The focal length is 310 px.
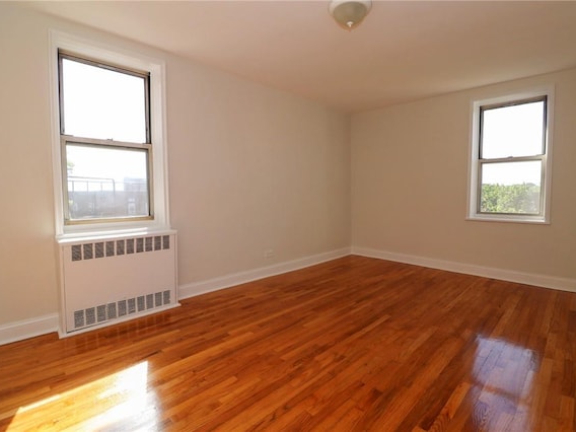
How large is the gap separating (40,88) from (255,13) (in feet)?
6.22

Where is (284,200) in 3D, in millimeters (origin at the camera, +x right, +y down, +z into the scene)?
(-46, -239, 4660)

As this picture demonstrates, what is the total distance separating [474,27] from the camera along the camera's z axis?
2612 mm

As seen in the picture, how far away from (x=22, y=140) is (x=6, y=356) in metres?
1.67

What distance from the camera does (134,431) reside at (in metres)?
1.57

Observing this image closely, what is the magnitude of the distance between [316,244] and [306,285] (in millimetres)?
1333

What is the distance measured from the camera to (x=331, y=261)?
17.5ft

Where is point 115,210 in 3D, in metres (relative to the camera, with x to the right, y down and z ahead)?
(-1.75, -0.06, 3.19)

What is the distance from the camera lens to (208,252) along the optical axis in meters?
3.78

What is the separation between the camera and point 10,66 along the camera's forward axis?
252 cm

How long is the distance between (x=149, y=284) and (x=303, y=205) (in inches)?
103

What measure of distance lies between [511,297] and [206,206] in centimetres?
371

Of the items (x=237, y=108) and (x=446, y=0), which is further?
(x=237, y=108)

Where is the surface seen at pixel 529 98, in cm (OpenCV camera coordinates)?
(318, -154, 386)

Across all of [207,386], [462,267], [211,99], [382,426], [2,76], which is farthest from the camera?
[462,267]

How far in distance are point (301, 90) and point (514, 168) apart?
10.4 feet

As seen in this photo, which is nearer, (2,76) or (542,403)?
(542,403)

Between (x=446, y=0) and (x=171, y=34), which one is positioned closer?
(x=446, y=0)

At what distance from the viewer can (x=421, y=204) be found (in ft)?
16.0

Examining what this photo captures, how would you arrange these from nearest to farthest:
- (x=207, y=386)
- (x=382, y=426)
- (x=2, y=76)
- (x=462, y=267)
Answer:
(x=382, y=426) < (x=207, y=386) < (x=2, y=76) < (x=462, y=267)

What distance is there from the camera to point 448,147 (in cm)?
451

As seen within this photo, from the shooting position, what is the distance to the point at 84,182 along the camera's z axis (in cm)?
299

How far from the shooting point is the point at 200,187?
3673mm
